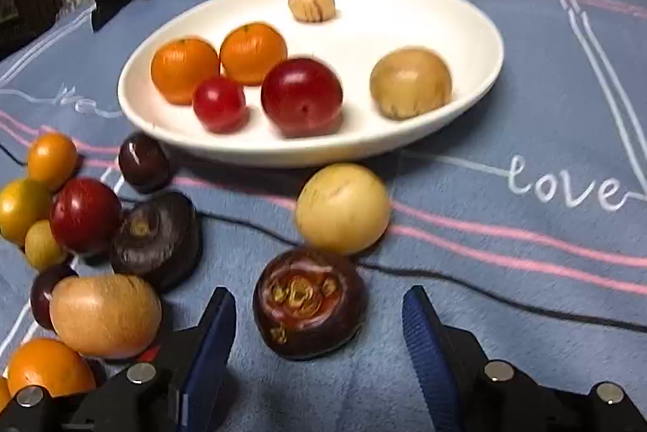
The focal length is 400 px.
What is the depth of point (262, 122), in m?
0.222
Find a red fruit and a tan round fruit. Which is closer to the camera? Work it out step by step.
Red fruit: pixel (302, 94), depth ≈ 18.4 cm
Tan round fruit: pixel (342, 212), depth ≈ 14.8 cm
Compare the depths: 14.8 < 18.4
Closer: tan round fruit
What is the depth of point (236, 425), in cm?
12.1
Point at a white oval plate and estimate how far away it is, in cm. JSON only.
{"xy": [384, 15], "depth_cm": 29.6}
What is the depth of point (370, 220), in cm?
15.0
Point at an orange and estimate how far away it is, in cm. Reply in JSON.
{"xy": [184, 61], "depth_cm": 22.3}
